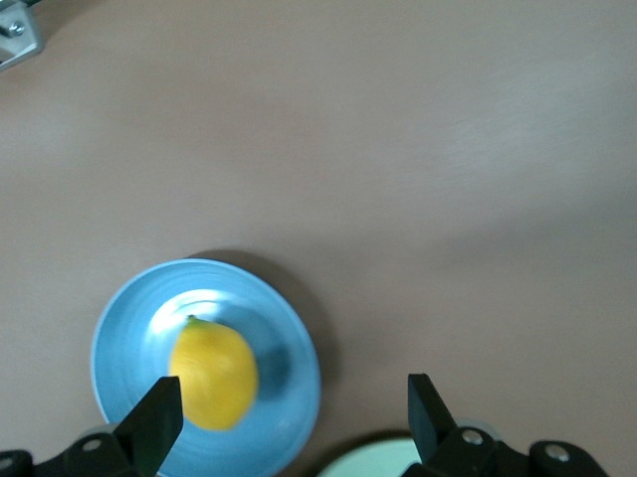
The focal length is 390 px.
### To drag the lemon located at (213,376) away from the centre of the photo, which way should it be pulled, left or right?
Left

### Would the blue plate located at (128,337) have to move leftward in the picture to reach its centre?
No

